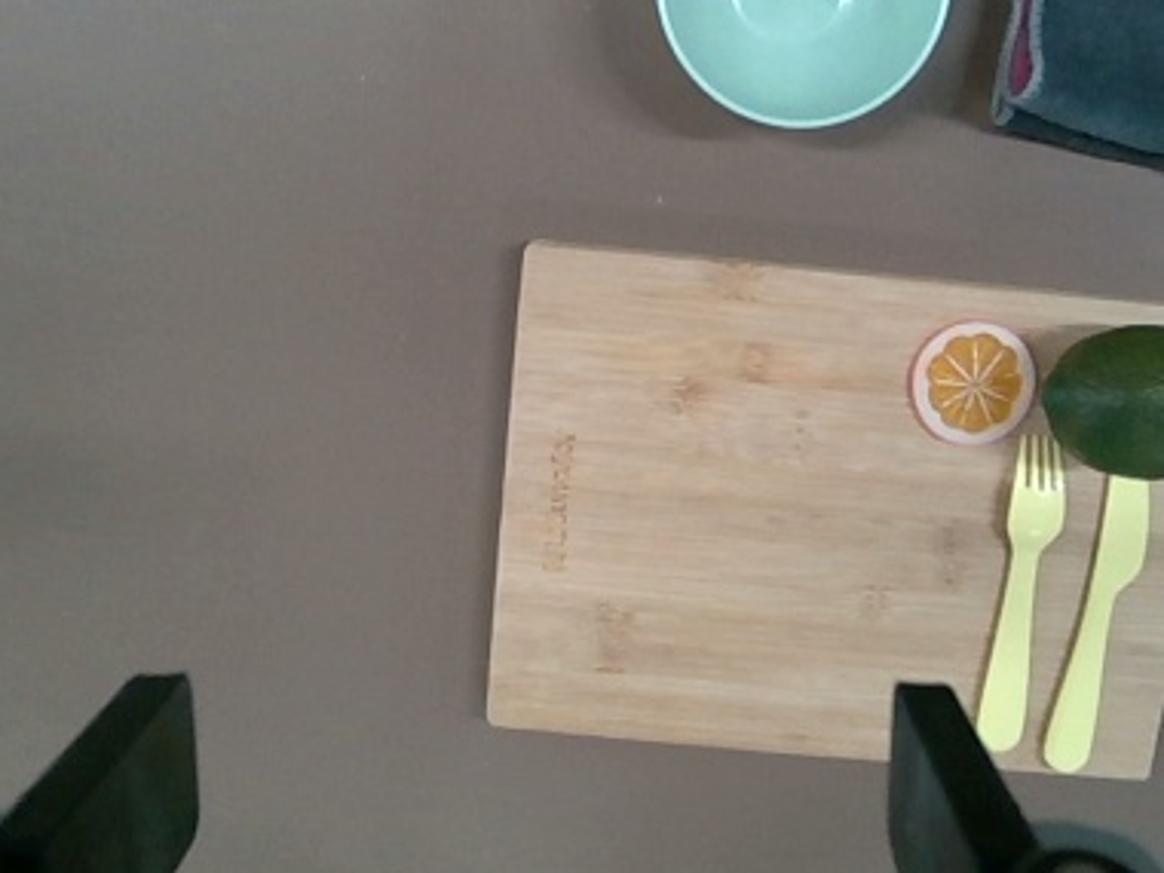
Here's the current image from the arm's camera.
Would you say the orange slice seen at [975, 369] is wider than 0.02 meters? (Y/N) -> Y.
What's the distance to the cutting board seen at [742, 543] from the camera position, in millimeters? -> 559 millimeters.
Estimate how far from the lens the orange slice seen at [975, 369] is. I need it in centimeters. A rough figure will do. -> 54 centimeters.
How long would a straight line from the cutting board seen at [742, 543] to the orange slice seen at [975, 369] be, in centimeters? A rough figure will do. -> 14 centimeters.
